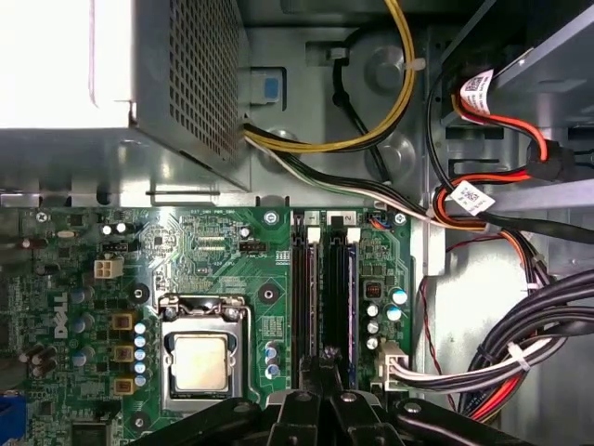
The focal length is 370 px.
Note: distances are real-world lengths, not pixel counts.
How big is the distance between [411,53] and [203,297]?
161 mm

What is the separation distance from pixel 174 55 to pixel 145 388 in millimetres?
190

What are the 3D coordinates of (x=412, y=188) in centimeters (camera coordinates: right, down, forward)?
(6.8, -2.3, 21.6)

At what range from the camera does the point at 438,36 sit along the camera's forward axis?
20.9cm

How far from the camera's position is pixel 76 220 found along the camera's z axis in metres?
0.211

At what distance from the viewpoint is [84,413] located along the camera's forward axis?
211 mm

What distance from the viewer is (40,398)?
21.2 centimetres

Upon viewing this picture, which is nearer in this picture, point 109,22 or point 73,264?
point 109,22

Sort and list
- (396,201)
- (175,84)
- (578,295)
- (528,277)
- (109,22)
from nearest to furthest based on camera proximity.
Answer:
(109,22)
(175,84)
(578,295)
(528,277)
(396,201)

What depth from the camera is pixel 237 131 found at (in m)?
0.178

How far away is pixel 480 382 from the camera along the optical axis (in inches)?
6.14

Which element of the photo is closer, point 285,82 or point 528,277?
point 528,277

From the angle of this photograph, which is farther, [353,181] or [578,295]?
[353,181]

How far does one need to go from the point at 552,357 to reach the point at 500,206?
152mm

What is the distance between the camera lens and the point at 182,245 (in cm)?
21.0

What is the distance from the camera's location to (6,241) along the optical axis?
0.204 metres

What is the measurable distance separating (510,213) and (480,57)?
6.4 cm

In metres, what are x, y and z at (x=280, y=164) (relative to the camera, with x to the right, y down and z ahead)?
(-0.010, -0.037, 0.217)

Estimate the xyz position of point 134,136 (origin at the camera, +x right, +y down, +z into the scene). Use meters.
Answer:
(-0.033, -0.018, 0.074)

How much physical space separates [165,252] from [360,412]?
0.149 meters

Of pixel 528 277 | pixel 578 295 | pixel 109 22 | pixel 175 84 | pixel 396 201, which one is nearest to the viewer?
pixel 109 22

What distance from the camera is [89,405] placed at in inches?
8.32

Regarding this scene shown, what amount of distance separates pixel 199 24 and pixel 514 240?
0.539ft
